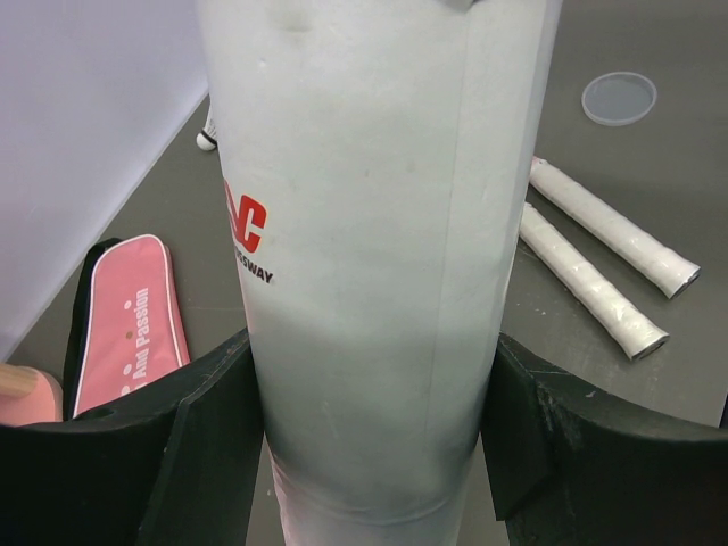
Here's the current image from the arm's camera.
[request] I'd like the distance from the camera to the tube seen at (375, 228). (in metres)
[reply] approx. 0.071 metres
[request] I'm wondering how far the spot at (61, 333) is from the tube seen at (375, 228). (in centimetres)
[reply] approx. 61.7 centimetres
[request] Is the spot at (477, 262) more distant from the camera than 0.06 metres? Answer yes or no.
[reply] yes
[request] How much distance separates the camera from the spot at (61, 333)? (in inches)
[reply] approx. 21.5 inches
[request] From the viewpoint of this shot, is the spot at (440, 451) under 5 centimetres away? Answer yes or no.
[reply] no
